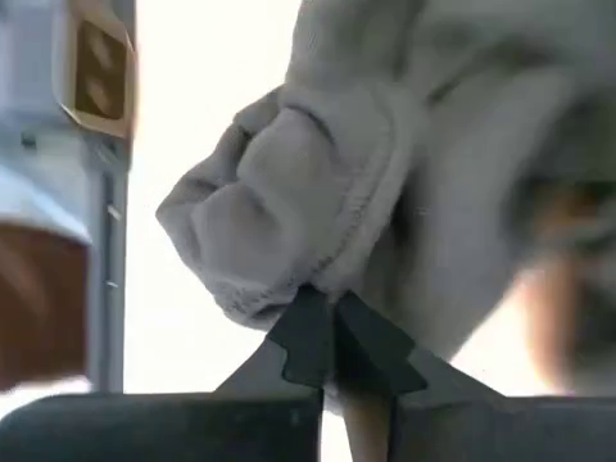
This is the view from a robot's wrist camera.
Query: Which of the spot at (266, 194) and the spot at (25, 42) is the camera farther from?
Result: the spot at (25, 42)
